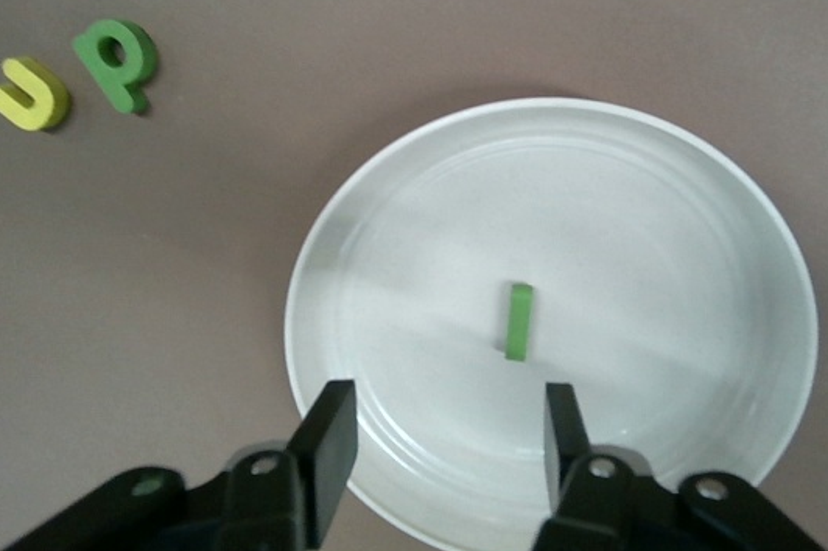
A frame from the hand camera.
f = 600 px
[request] What lateral and vertical jog brings the TCP onto the line toward the beige plate located at (691, 226)? No need to be exact.
[reply] 3 in right, then 2 in up
[request] If the end effector travels 1 in straight along where it's pointed, does it stop short of the beige plate located at (691, 226)? (Y/N)
[reply] Y
